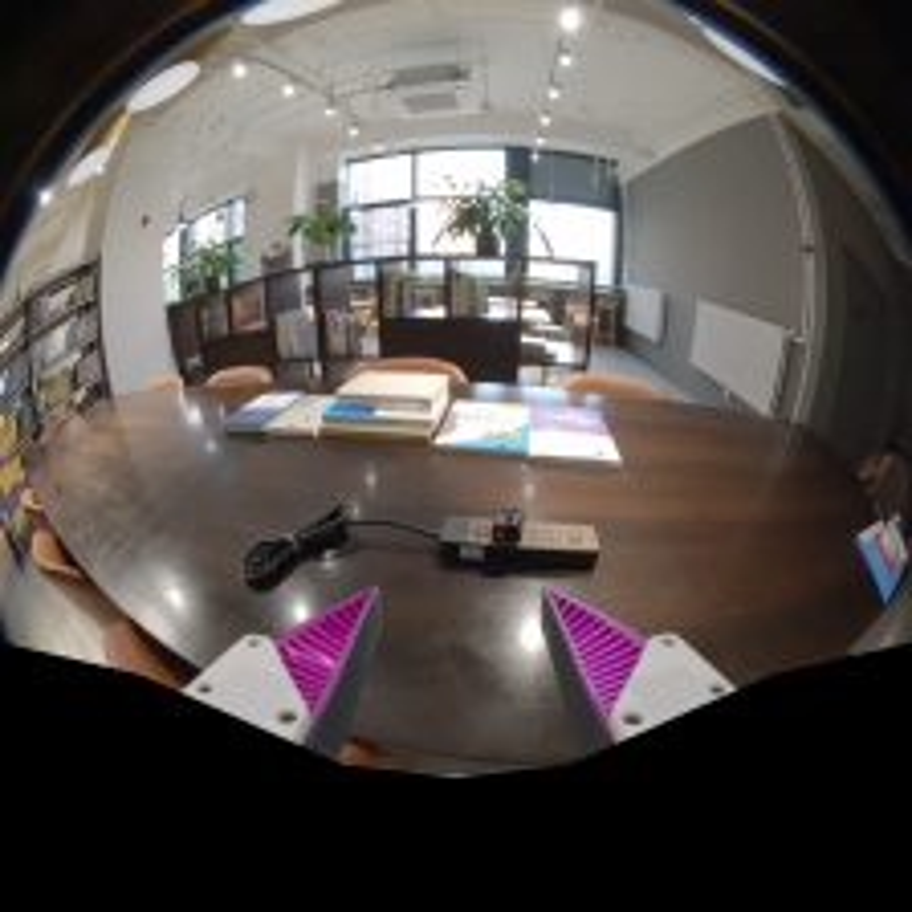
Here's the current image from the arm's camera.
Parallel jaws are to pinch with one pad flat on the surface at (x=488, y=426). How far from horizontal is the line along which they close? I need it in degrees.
89 degrees
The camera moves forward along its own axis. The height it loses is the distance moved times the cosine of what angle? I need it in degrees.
60 degrees
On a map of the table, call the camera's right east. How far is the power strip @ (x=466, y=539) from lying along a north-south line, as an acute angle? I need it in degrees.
83 degrees
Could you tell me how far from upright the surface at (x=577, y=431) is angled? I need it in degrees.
89 degrees
